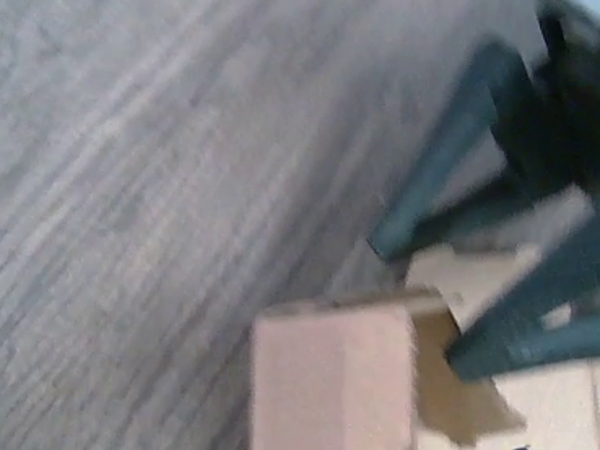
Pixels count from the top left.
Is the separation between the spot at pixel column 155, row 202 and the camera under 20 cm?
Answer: No.
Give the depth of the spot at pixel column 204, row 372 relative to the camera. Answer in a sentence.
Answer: Measured from the camera, the spot at pixel column 204, row 372 is 27.1 cm away.
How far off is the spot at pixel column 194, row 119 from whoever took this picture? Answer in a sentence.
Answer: From where the picture was taken, the spot at pixel column 194, row 119 is about 30.8 cm away.
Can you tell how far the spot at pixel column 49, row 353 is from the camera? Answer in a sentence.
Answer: The z-distance from the camera to the spot at pixel column 49, row 353 is 27.1 cm.
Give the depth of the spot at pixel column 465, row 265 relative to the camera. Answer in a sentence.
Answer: In camera coordinates, the spot at pixel column 465, row 265 has a depth of 28.9 cm.
